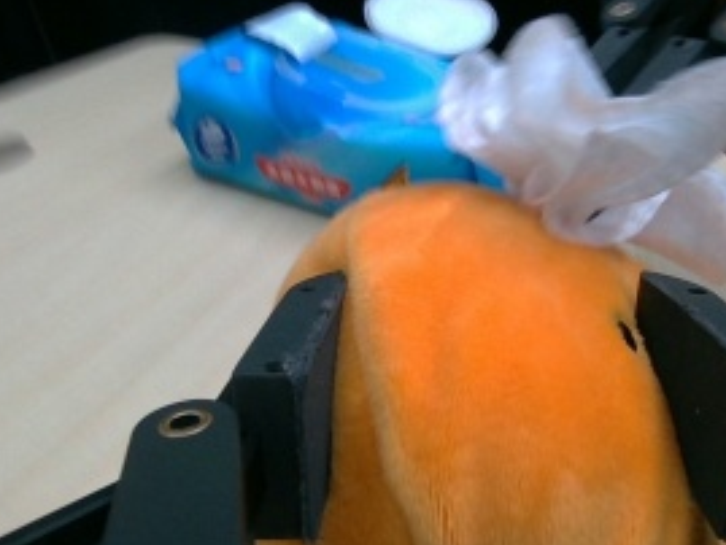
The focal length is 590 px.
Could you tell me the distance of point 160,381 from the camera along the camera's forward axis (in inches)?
9.72

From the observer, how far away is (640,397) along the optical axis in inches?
3.27

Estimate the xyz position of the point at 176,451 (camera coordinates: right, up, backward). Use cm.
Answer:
(-1.9, -1.9, -6.4)

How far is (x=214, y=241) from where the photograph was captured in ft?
1.059

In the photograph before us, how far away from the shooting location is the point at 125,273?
0.304 m

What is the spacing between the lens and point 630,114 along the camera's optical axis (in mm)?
99

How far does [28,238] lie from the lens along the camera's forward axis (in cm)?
33.5

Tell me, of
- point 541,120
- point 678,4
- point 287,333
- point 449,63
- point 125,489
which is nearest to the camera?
point 125,489

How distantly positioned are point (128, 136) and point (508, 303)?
1.321ft

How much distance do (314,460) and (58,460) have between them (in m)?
0.180

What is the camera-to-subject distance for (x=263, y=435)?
0.240 feet

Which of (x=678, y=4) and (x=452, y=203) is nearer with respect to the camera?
(x=452, y=203)

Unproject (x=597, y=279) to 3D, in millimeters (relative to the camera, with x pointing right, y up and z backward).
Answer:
(41, -1, -99)

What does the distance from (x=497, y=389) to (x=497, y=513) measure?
0.016 meters

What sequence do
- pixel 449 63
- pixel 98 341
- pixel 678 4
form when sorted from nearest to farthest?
1. pixel 678 4
2. pixel 98 341
3. pixel 449 63

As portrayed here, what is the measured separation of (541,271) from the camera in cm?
9.5

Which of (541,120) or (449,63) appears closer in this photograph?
(541,120)

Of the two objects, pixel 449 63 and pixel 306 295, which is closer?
pixel 306 295

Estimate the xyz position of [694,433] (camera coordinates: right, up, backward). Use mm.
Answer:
(47, -23, -77)

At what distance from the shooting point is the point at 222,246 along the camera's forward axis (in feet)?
1.048

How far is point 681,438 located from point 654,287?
0.024 m

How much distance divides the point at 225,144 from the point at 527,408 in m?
0.295

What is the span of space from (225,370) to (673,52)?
7.81 inches
